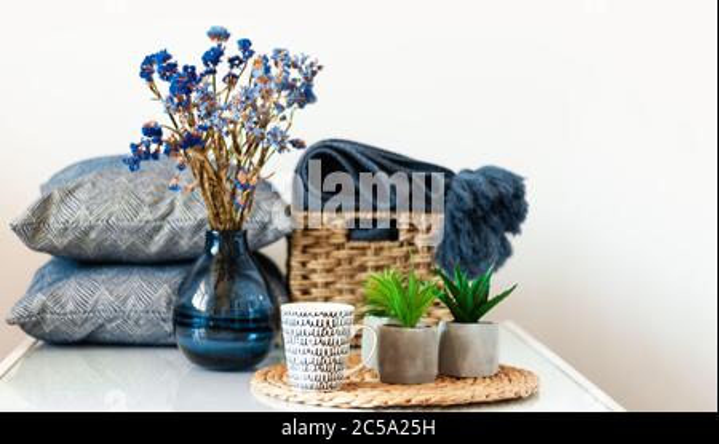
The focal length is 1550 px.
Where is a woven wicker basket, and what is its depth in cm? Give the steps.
Position in the image: (357, 259)
Opposite edges: (288, 265), (435, 243)
Size in the image = √((435 - 288)² + (265 - 243)²) = 149 px
Real size ≈ 22.5 cm
Distance = focal length × real size / size in the image = 1550 × 22.5 / 149 = 234.1 cm
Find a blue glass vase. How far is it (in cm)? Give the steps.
Position in the image: (226, 307)
Opposite edges: (224, 232), (226, 369)
Size in the image = √((226 - 224)² + (369 - 232)²) = 137 px
Real size ≈ 19.0 cm
Distance = focal length × real size / size in the image = 1550 × 19.0 / 137 = 215.0 cm
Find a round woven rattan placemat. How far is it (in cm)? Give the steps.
Position in the image: (398, 395)
Opposite edges: (254, 388), (536, 388)
Size in the image = 536 - 254 = 282 px
Real size ≈ 36.2 cm
Distance = focal length × real size / size in the image = 1550 × 36.2 / 282 = 199.0 cm
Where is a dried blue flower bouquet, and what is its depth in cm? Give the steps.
Position in the image: (224, 120)
Opposite edges: (179, 189), (274, 50)
Size in the image = √((274 - 179)² + (189 - 50)²) = 168 px
Real size ≈ 22.9 cm
Distance = focal length × real size / size in the image = 1550 × 22.9 / 168 = 211.3 cm
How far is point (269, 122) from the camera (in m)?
2.127
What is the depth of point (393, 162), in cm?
234.4
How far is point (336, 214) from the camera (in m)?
2.320
